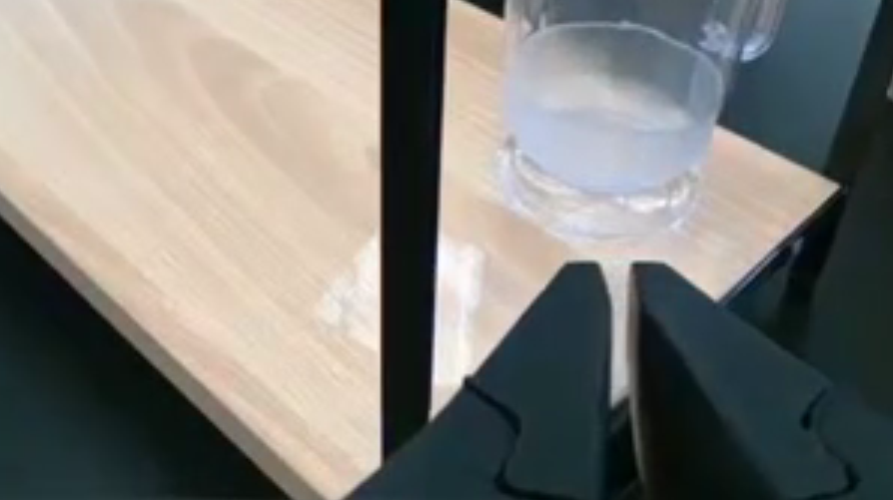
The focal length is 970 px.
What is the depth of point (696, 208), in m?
0.315
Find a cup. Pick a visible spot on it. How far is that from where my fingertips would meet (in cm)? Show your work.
Where the fingertips would meet: pixel (619, 314), depth ≈ 11.0 cm
Cup: pixel (612, 100), depth ≈ 26.7 cm
Forward = object depth − fingertip depth = 26.7 − 11.0 = 15.7 cm
Right of the fingertips ≈ 1.3 cm
Down from the fingertips ≈ -3.1 cm
Distance = √(forward² + right² + down²) = √(15.7² + 1.3² + (-3.1)²) = 16.1 cm
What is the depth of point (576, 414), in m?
0.070
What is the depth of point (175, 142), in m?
0.316
